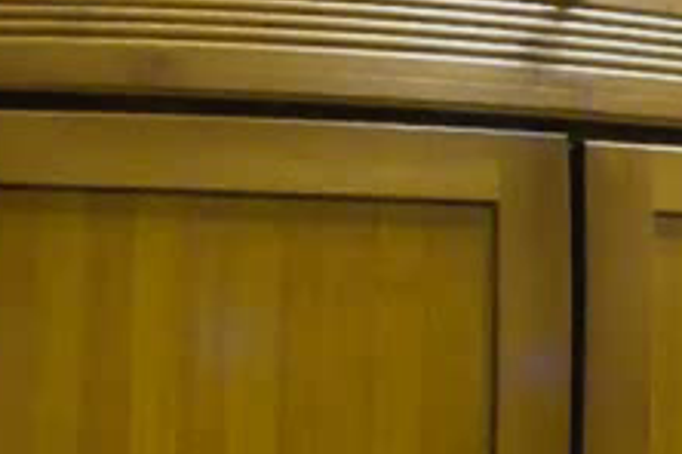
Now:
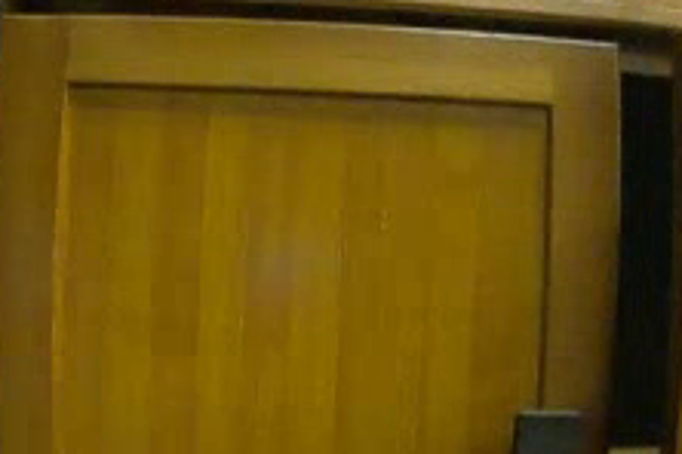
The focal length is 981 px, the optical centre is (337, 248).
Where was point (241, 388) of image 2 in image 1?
out of view
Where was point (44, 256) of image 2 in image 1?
out of view
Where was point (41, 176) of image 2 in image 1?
out of view
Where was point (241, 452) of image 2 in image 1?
out of view
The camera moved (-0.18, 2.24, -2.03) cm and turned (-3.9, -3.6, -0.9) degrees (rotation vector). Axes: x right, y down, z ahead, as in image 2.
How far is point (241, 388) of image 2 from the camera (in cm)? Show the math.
Match in image 1: out of view, so can't triangulate
Estimated depth ≈ 42.3 cm
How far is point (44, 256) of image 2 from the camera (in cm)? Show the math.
Match in image 1: out of view, so can't triangulate
Estimated depth ≈ 40.6 cm
